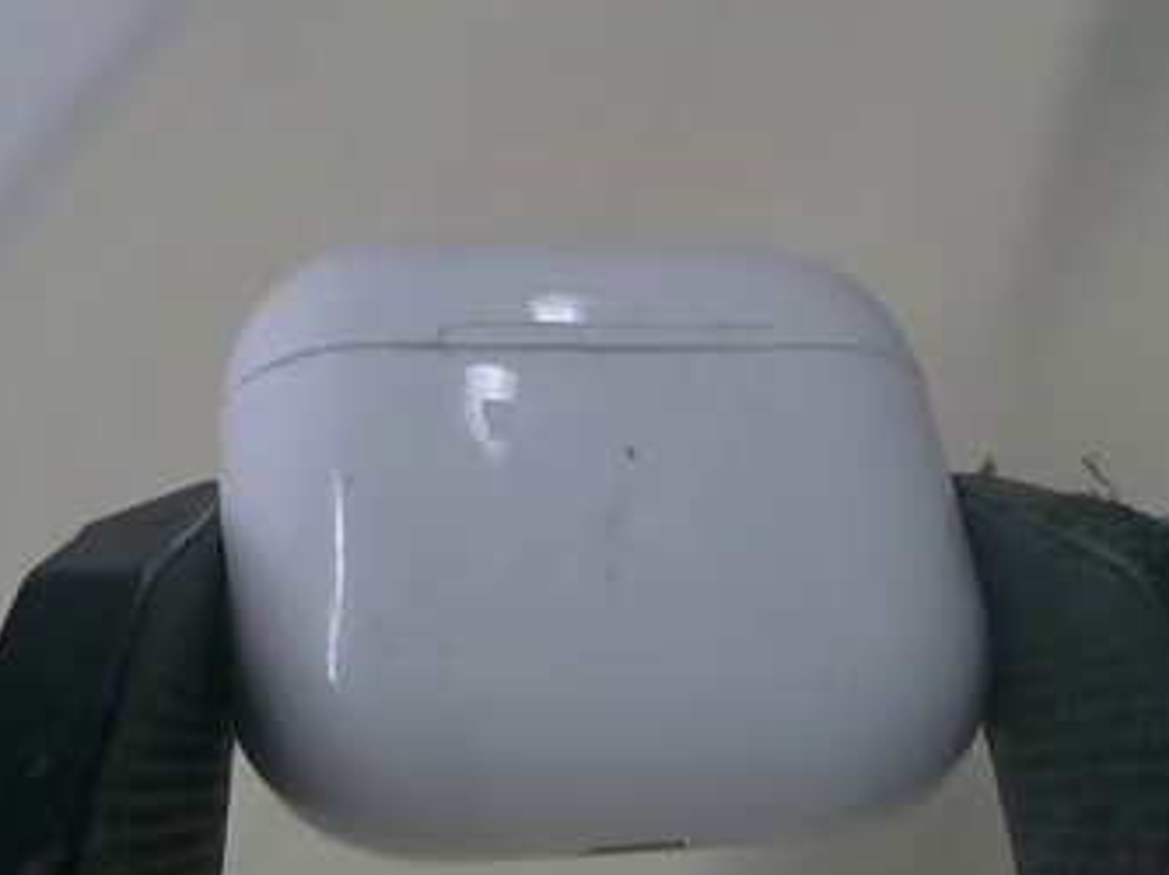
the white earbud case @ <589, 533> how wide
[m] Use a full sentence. Side to side, the width of the white earbud case @ <589, 533> is about 0.049 m.
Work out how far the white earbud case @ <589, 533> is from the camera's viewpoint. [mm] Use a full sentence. In this image, the depth of the white earbud case @ <589, 533> is roughly 87 mm.
